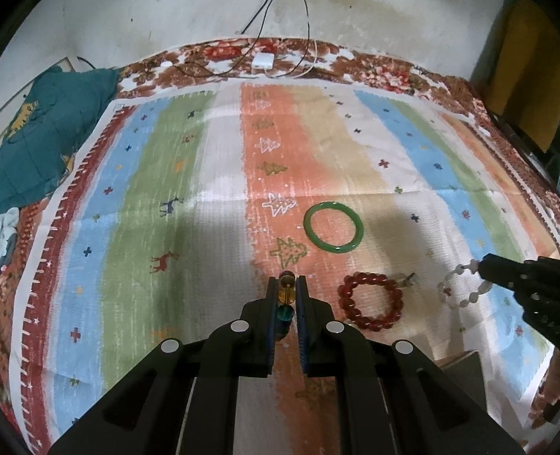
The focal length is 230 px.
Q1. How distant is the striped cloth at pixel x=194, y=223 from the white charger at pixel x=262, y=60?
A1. approx. 66.7 centimeters

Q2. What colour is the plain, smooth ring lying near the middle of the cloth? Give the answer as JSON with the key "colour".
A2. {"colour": "green"}

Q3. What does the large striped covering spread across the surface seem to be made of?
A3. Fabric

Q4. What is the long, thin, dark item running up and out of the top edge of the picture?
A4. A cable

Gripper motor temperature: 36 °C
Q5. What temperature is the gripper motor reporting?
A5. The gripper motor is reporting 36 °C.

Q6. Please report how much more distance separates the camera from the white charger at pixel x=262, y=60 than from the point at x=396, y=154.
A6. approx. 23.5 centimeters

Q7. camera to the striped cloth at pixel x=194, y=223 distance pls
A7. approx. 25.9 centimeters

